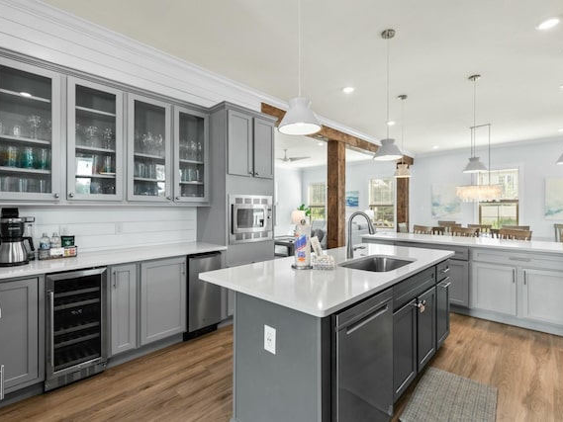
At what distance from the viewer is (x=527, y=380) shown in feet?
7.78

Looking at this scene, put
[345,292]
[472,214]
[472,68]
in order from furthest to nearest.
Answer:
1. [472,214]
2. [472,68]
3. [345,292]

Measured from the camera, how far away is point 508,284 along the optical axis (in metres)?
3.42

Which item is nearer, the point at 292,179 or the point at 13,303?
the point at 13,303

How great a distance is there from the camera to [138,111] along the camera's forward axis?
2980mm

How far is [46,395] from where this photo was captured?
218 cm

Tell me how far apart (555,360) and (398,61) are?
323 centimetres

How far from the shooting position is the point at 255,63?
3.39m

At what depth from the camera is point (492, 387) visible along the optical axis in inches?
89.5

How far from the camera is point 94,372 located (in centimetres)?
242

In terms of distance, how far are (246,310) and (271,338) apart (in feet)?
0.74

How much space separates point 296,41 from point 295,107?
4.26 feet

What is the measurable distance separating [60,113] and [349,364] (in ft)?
9.10

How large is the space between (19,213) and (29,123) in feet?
2.37

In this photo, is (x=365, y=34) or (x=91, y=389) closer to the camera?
(x=91, y=389)

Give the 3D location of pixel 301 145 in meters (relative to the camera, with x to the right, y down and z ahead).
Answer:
(0.48, -1.60, 7.45)

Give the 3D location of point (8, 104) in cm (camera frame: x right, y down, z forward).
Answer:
(-203, -79, 225)

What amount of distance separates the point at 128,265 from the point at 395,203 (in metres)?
8.12

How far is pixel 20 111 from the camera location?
2322 mm

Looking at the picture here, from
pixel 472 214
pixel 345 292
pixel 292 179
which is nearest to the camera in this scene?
pixel 345 292

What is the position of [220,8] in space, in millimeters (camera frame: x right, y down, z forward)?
(-494, -1632, 2448)

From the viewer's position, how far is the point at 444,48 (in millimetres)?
3054

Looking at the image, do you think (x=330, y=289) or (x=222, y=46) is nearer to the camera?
(x=330, y=289)
